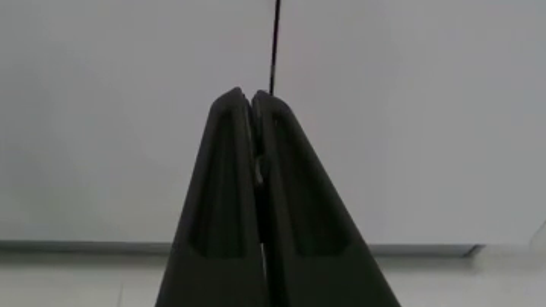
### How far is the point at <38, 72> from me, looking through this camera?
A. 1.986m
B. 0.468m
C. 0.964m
B. 0.468m

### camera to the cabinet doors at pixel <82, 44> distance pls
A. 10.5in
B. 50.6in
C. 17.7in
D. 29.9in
C. 17.7in

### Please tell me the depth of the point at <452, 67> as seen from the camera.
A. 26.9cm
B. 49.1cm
B. 49.1cm

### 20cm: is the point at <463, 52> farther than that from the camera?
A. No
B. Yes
B. Yes

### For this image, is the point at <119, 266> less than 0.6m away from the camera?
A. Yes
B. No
B. No

